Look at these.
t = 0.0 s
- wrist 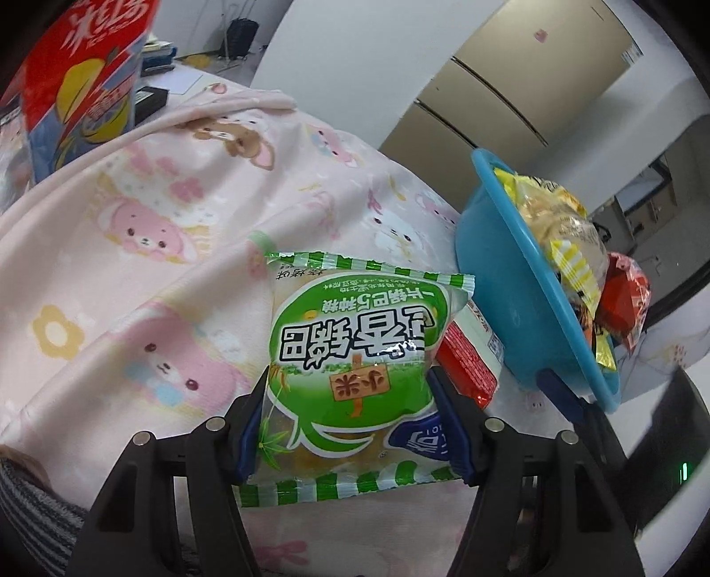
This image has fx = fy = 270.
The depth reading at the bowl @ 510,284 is 19 cm.
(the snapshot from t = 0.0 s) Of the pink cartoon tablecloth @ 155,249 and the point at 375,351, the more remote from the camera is the pink cartoon tablecloth @ 155,249.
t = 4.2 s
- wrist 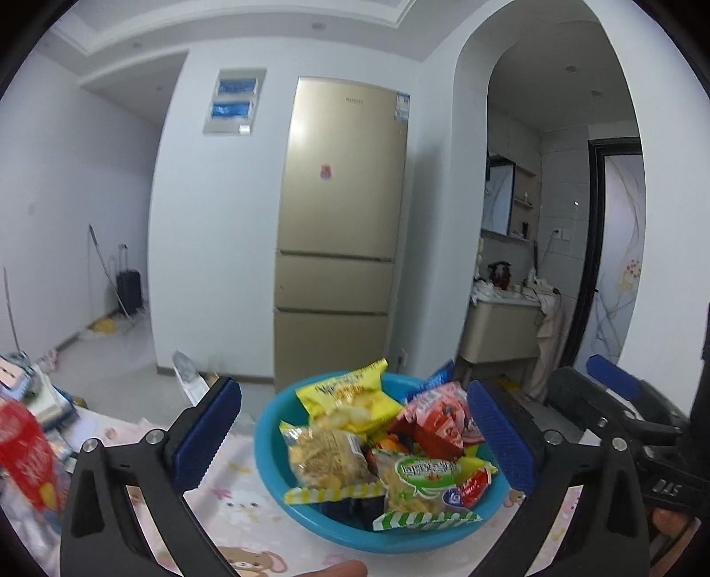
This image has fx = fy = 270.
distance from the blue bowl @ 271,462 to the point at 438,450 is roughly 18 cm
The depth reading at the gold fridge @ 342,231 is 112 cm.
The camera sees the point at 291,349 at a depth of 122 cm.
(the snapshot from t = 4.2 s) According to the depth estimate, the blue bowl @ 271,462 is 25 cm from the camera.
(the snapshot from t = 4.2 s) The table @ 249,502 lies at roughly 27 cm from the camera.
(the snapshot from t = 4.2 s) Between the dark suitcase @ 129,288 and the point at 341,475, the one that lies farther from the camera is the dark suitcase @ 129,288.
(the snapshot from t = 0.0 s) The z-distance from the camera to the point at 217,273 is 11 cm.
